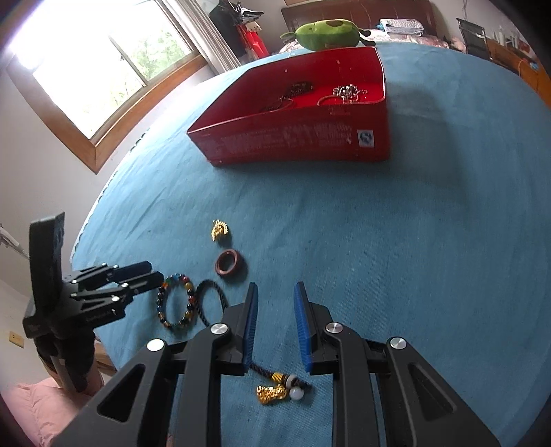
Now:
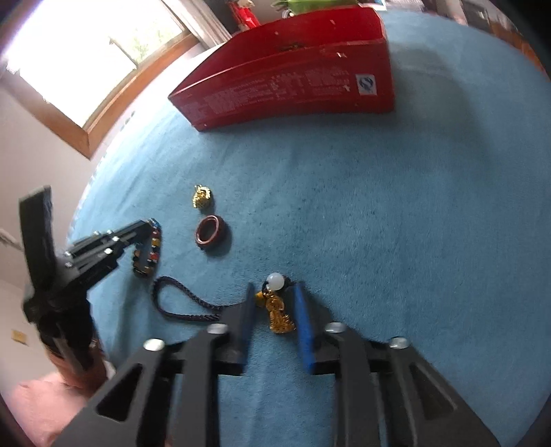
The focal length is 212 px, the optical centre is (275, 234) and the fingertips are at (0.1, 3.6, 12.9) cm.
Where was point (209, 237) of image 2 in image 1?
[228, 268]
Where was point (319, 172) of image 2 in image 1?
[323, 217]
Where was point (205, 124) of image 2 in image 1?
[220, 161]
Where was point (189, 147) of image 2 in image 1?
[205, 181]
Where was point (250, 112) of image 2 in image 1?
[263, 155]
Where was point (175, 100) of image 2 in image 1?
[193, 136]
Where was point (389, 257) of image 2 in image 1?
[377, 289]
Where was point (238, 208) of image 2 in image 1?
[253, 244]
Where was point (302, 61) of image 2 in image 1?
[311, 117]
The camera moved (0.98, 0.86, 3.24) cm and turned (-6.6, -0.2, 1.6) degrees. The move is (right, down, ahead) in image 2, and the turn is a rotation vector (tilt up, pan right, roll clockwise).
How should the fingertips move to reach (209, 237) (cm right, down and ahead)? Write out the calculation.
Match in image 1: (228, 268)
Lens distortion: small
With the camera's turn undone = (228, 268) rotated by (6.6, 0.2, -1.6) degrees = (230, 245)
Shift in x = 230 − 209 = 21 px
Pixels from centre = 230 − 275 = -45 px
Depth = (focal length × move right − pixels from centre × move ahead) ÷ shift = (212 × 0.98 − (-45) × 3.24) ÷ 21 = (207.76 − (-145.8)) ÷ 21 = 353.56 ÷ 21 = 16.8 cm
Right of the camera = (x − centre x) × depth ÷ focal length = (209 − 275) × 16.8 ÷ 212 = -5.2 cm
Down from the camera = (y − centre y) × depth ÷ focal length = (237 − 234) × 16.8 ÷ 212 = 0.2 cm
Offset = (right, down, depth) − fingertips = (-5.2, 0.2, 16.8) − (0.1, 3.6, 12.9) = (-5.3, -3.4, 3.9) cm
Between the fingers? no
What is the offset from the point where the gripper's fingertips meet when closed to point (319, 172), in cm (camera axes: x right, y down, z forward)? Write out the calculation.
Match in image 1: (323, 217)
Lens distortion: too large to triangulate
Depth by eye ≈ 14.9 cm
Right of the camera ≈ 3.2 cm
Down from the camera ≈ -4.5 cm
Offset = (right, down, depth) − fingertips = (3.2, -4.5, 14.9) − (0.1, 3.6, 12.9) = (3.1, -8.1, 2.0) cm
Between the fingers? no
